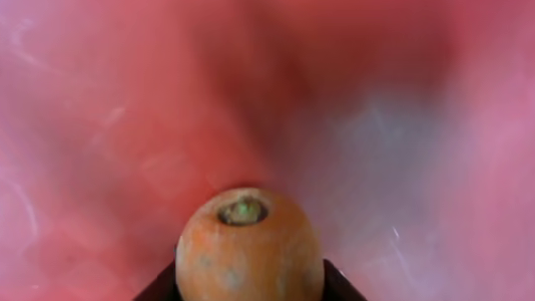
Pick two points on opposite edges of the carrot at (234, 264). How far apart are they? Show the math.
Real span ≈ 3.5 cm
Edge pixels: (175, 264), (322, 264)
Apparent span = 322 − 175 = 147 px
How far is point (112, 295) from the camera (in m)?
0.094
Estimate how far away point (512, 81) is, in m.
0.104
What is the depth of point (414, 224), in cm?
11.5
